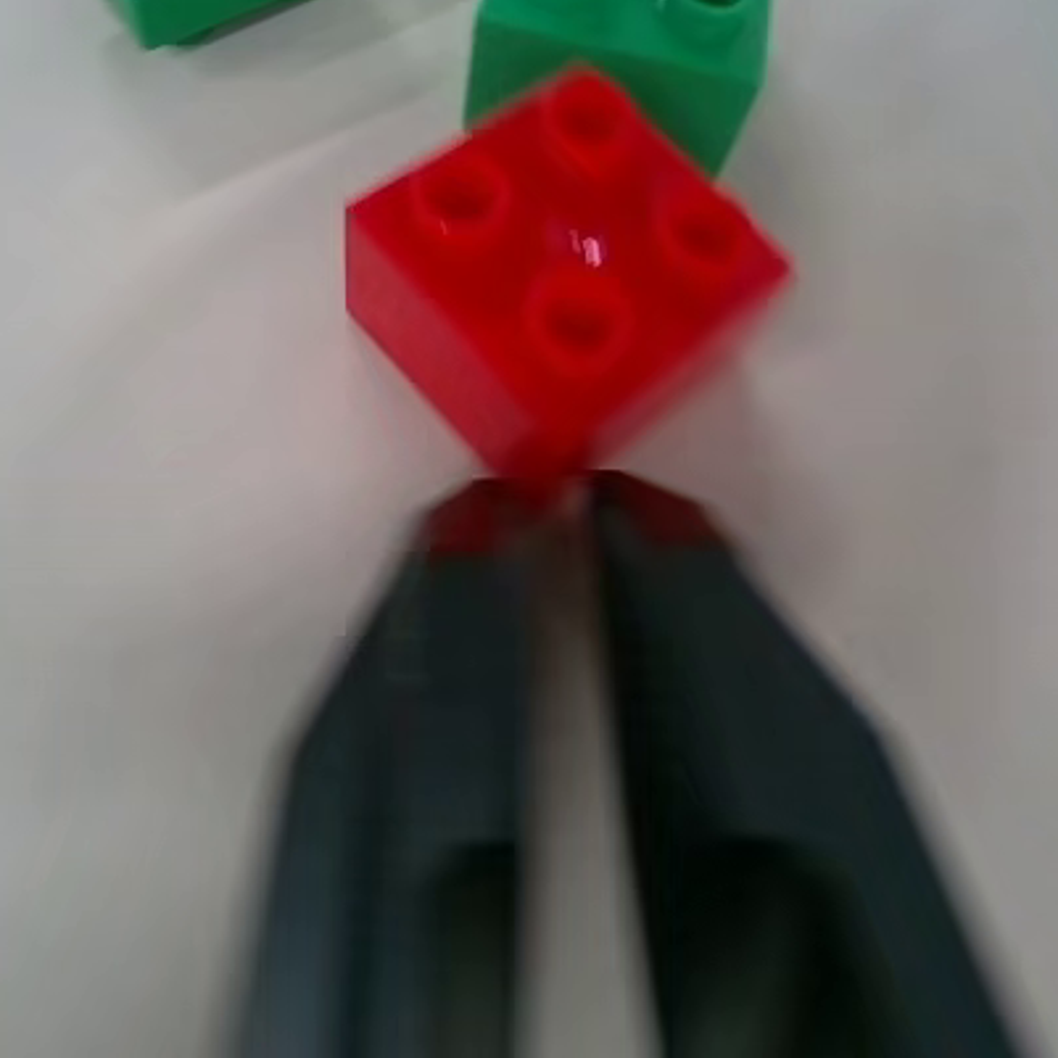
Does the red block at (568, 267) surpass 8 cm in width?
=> No
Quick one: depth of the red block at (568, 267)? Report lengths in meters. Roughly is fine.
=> 0.09 m
